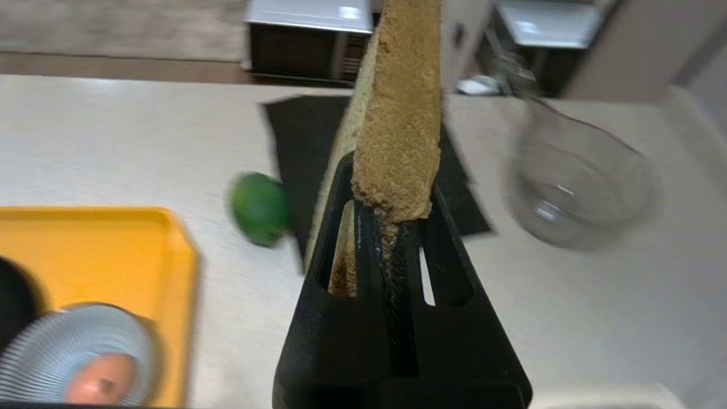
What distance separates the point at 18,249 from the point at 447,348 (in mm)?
543

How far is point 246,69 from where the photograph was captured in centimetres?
184.6

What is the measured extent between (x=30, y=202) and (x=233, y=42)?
165.4 centimetres

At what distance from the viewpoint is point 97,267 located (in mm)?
468

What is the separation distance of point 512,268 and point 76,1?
91.08 inches

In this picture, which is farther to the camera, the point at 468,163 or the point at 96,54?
the point at 96,54

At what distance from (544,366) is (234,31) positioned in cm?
195.8

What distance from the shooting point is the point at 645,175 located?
550 mm

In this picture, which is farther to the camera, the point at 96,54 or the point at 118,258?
the point at 96,54

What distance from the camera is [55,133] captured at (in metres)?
0.56

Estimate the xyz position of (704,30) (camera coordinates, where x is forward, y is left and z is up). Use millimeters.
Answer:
(737, -542, 277)

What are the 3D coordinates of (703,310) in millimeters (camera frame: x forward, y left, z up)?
(567, -406, -126)

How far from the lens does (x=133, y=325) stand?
394mm

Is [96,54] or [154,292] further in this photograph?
[96,54]

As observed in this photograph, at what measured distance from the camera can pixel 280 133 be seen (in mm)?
620

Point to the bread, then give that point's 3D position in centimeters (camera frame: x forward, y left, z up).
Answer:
(402, 108), at (10.5, -0.9, 2.2)

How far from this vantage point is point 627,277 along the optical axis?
57.6cm

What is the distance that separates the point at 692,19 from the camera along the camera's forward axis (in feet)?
2.49
